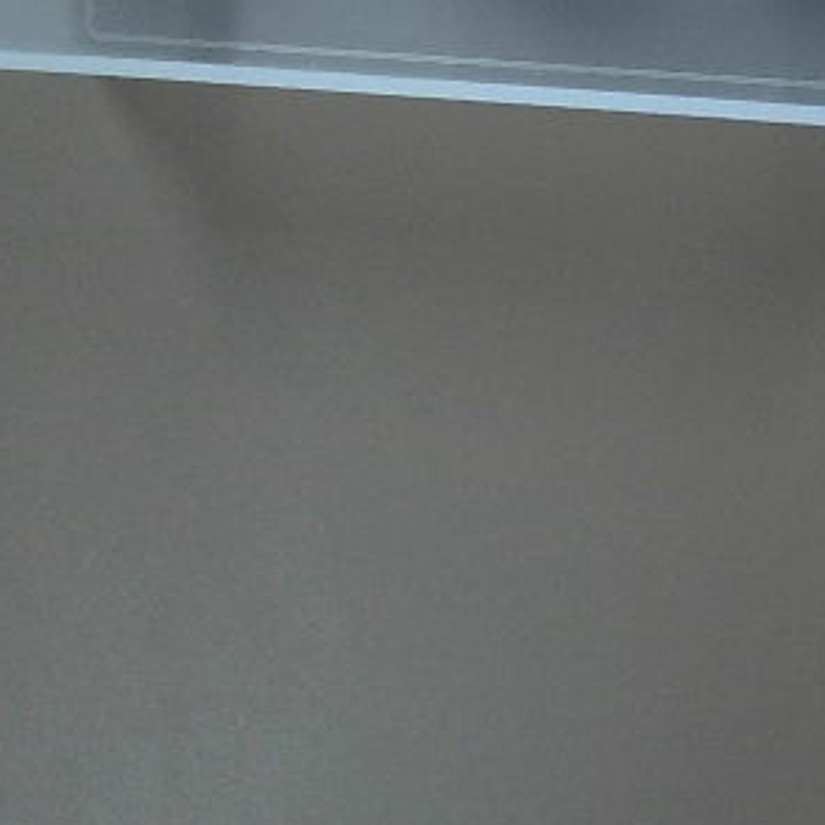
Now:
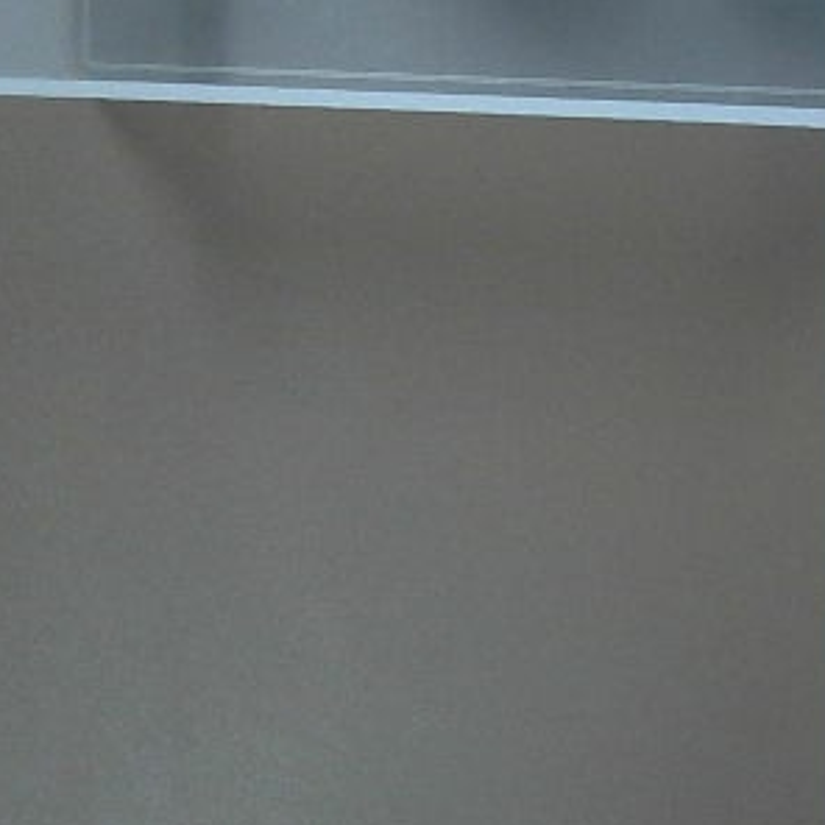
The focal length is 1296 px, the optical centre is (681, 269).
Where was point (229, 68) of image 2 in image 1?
[238, 44]
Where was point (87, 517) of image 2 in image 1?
[82, 501]
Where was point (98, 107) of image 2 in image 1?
[102, 79]
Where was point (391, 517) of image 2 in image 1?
[395, 510]
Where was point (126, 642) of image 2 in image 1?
[119, 630]
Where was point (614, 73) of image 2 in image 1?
[638, 61]
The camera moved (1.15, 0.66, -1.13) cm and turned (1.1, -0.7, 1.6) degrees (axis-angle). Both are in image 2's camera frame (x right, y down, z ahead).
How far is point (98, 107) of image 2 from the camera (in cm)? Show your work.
Same point in image 1: (102, 79)
Lens distortion: small
Corrected for the turn = (102, 79) rotated by (-1.1, 0.7, -1.6) degrees = (118, 121)
Parallax in x = 118 - 98 = 20 px
Pixels from centre = 118 - 681 = -563 px
Depth = (focal length × move right - pixels from centre × move ahead) / parallax = (1296 × 1.15 - (-563) × (-1.13)) / 20 = (1490.4 - 636.19) / 20 = 854.21 / 20 = 42.7 cm
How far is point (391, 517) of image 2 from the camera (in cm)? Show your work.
Same point in image 1: (395, 510)
Lens distortion: small
Corrected for the turn = (395, 510) rotated by (-1.1, 0.7, -1.6) degrees = (418, 543)
Parallax in x = 418 - 391 = 27 px
Pixels from centre = 418 - 681 = -263 px
Depth = (focal length × move right - pixels from centre × move ahead) / parallax = (1296 × 1.15 - (-263) × (-1.13)) / 27 = (1490.4 - 297.19) / 27 = 1193.21 / 27 = 44.2 cm
